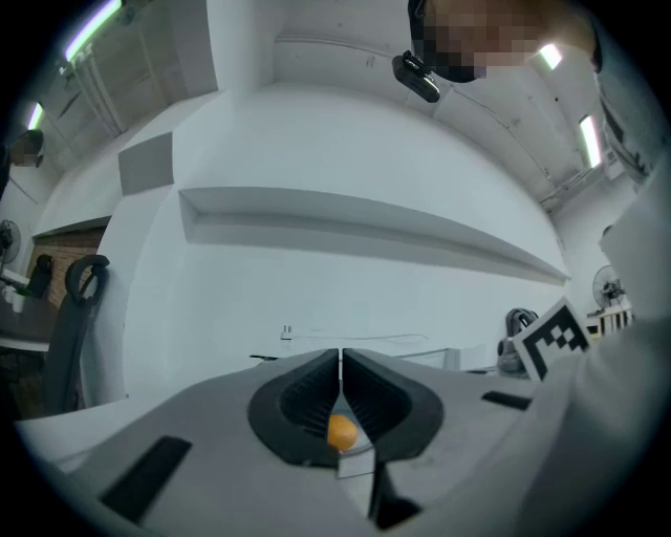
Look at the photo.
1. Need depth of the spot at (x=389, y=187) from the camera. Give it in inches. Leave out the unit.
21.6
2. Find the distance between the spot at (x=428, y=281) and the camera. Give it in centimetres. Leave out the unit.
64.0
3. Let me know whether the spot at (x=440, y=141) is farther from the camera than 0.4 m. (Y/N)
Y
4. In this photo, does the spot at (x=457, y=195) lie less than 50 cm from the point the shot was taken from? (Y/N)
N
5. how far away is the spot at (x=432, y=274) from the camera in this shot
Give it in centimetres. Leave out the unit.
65.5
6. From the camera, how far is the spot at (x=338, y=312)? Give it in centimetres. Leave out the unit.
54.0
